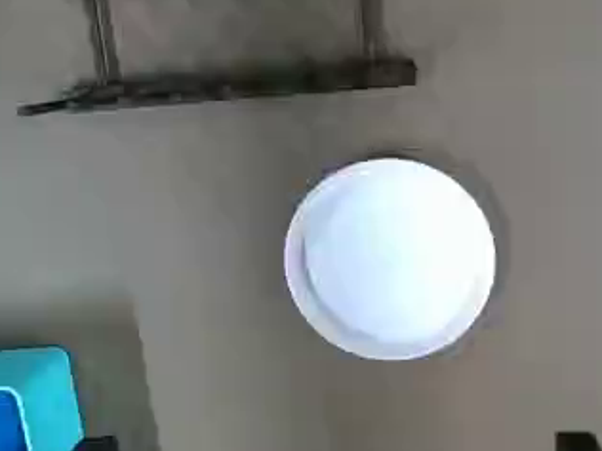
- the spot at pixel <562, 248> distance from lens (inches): 25.0
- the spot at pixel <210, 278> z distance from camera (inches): 27.4
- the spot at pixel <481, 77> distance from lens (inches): 24.0
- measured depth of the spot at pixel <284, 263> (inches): 26.4
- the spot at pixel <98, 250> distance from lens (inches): 27.8
